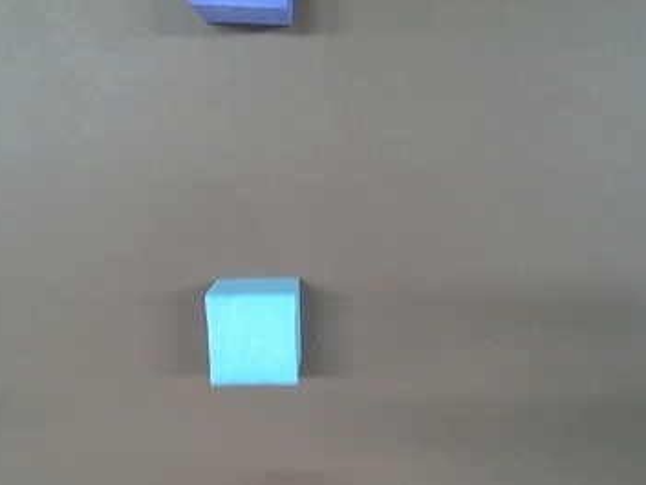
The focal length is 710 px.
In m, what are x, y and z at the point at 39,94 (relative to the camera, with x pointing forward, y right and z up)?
(0.499, -0.201, 0.105)

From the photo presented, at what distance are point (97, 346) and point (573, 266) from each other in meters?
0.35

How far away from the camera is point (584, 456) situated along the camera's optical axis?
0.53 meters

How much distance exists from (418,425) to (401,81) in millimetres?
248

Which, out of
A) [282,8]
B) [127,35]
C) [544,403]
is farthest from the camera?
[544,403]

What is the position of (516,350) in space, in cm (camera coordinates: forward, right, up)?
(52.3, 14.0, -8.0)

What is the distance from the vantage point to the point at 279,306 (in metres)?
0.45

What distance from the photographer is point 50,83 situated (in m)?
0.50

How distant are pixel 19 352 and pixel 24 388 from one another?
30 millimetres

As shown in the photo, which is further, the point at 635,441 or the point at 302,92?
the point at 635,441

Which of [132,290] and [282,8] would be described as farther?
[132,290]

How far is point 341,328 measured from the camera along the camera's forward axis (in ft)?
1.71

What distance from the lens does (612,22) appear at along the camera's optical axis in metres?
0.50

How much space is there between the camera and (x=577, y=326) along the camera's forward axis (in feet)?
1.71

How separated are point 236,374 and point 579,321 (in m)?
0.25

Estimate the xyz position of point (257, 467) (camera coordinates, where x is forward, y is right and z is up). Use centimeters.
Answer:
(53.4, -5.1, -17.6)

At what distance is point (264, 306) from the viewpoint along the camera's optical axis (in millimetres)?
449

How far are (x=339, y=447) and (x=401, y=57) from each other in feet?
0.93

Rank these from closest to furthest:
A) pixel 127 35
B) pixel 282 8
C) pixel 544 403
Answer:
1. pixel 282 8
2. pixel 127 35
3. pixel 544 403

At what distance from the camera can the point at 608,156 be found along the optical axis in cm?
50.7

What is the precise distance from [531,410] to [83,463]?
0.35 meters

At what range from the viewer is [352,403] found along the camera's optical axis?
1.733 feet
